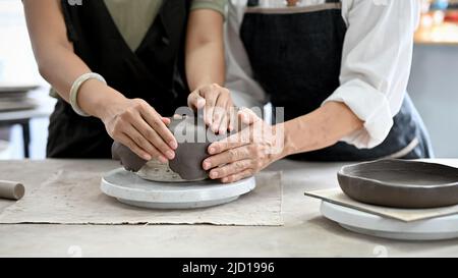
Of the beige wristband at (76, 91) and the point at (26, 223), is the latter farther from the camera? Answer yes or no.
no

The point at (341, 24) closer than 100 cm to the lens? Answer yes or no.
no

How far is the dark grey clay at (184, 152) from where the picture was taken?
about 149.4 cm

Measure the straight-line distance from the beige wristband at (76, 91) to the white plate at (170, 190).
about 30.0 cm

